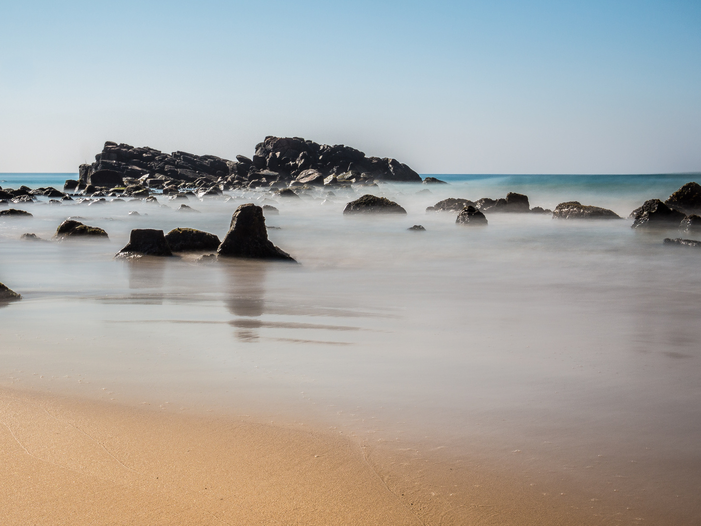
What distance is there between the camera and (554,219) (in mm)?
19530

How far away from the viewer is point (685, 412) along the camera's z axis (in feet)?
9.90

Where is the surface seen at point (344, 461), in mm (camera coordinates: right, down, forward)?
(-24, 767, 2418)

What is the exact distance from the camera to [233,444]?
8.35 feet

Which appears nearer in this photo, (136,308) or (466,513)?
(466,513)

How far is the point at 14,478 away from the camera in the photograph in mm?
2192

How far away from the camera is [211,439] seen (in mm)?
2588

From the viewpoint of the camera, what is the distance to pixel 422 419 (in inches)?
112

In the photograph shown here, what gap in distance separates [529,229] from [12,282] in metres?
12.7

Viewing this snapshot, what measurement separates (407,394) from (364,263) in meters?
6.73

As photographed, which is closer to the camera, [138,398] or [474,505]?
[474,505]

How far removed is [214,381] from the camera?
334 cm

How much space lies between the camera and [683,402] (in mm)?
3168

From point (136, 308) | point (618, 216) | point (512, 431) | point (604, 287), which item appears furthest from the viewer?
point (618, 216)

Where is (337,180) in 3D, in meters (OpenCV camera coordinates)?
(-1.29, -7.87, 60.03)

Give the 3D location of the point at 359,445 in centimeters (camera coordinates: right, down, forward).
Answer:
(4, 75, 256)

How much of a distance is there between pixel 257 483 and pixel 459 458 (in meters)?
0.79

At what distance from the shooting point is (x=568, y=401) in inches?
123

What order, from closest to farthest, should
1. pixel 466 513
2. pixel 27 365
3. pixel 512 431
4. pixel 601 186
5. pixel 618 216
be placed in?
pixel 466 513
pixel 512 431
pixel 27 365
pixel 618 216
pixel 601 186

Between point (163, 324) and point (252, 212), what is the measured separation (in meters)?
5.02

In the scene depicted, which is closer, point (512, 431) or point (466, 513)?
point (466, 513)

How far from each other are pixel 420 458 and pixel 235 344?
2.05 meters

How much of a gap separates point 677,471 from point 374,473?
116 cm
